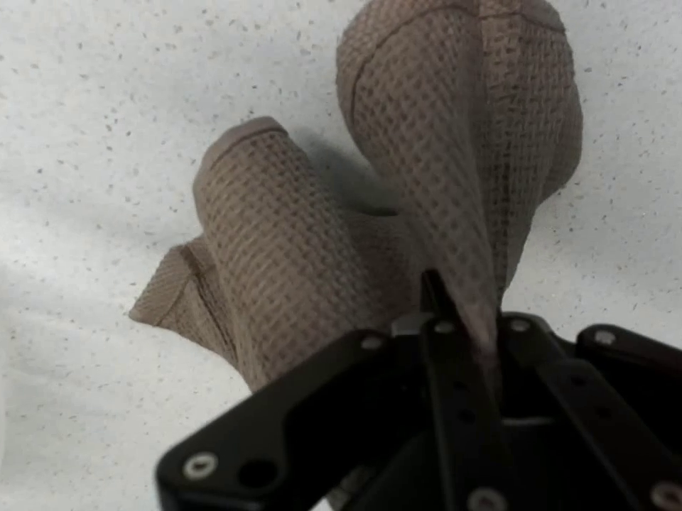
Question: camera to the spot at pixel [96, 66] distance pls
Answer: 8.7 inches

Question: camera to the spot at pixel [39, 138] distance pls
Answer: 9.3 inches

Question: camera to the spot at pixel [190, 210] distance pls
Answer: 10.5 inches

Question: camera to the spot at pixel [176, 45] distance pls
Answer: 8.6 inches

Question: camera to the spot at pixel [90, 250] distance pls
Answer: 10.8 inches

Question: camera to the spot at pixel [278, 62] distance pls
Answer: 9.0 inches

